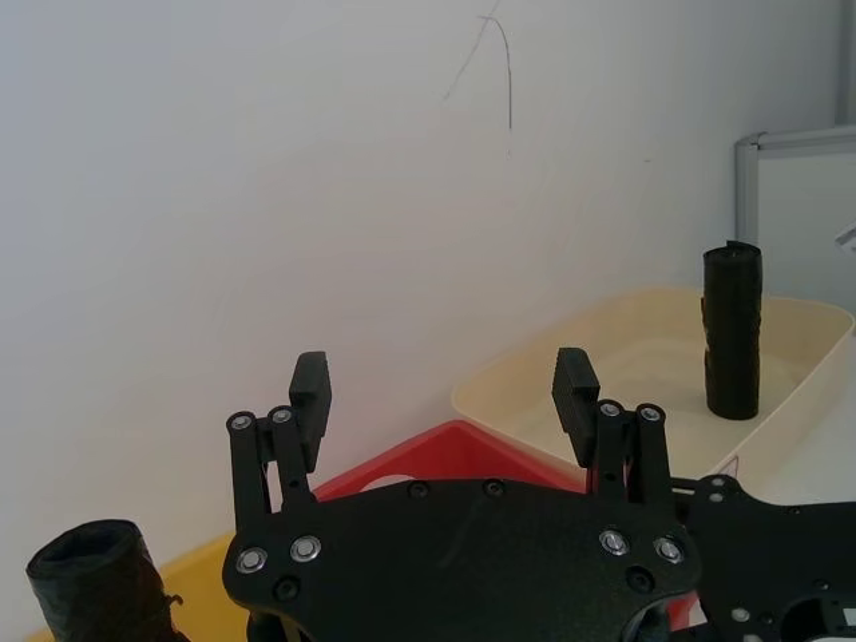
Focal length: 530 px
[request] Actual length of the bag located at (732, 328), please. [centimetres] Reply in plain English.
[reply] I make the bag located at (732, 328) about 16.9 cm.
